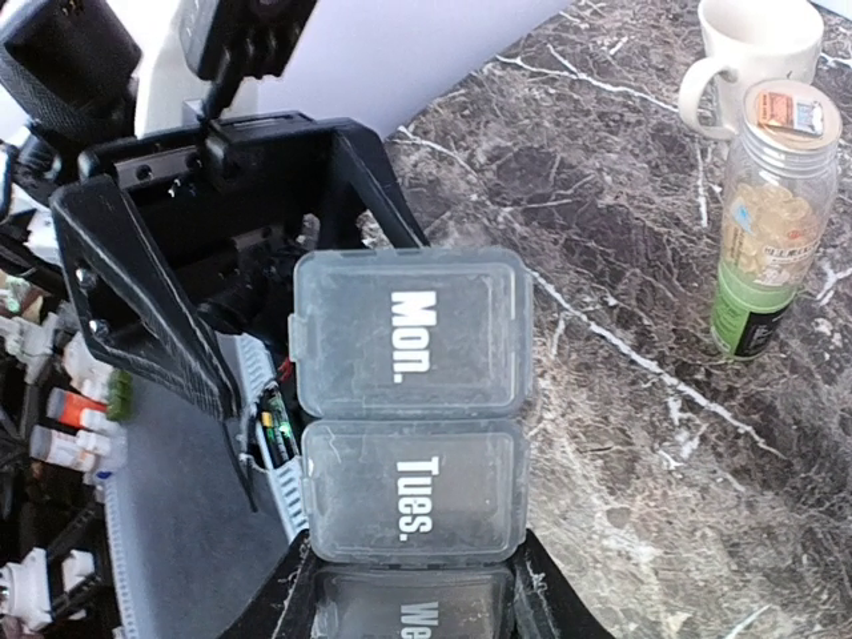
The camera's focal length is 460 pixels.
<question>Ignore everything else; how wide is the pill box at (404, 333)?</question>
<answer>2.7 cm</answer>
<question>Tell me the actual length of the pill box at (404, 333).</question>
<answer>4.0 cm</answer>
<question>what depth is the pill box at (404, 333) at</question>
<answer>7.3 cm</answer>
